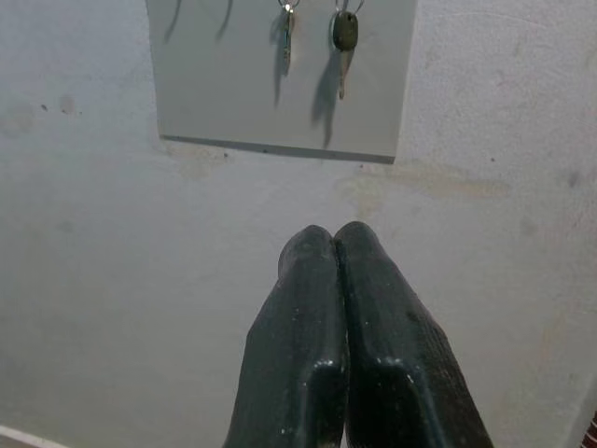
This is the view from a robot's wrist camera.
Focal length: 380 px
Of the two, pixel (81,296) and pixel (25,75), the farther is pixel (81,296).
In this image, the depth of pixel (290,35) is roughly forty centimetres.
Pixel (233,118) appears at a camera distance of forty-five centimetres.
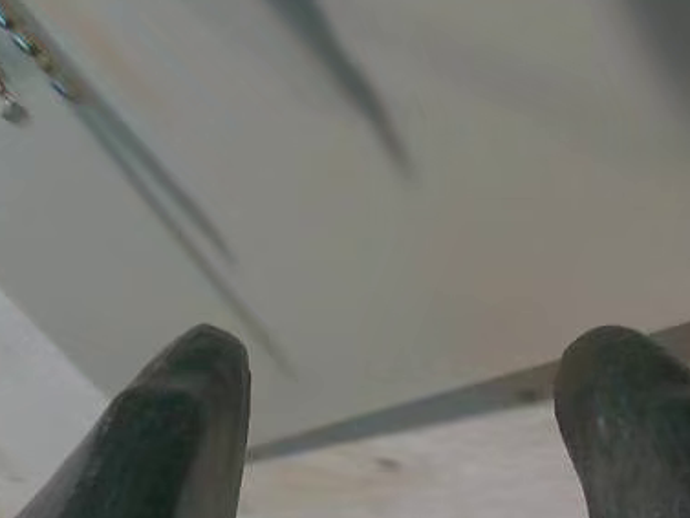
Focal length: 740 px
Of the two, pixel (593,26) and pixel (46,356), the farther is pixel (46,356).
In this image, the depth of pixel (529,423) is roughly fourteen centimetres.
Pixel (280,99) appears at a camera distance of twelve centimetres.
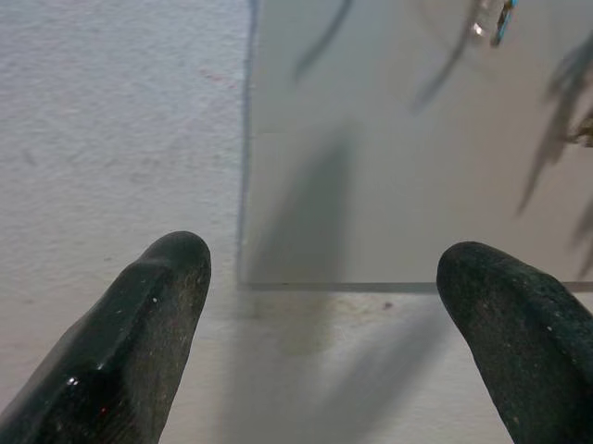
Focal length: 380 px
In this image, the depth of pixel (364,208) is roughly twenty centimetres.
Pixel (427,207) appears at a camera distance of twenty centimetres.
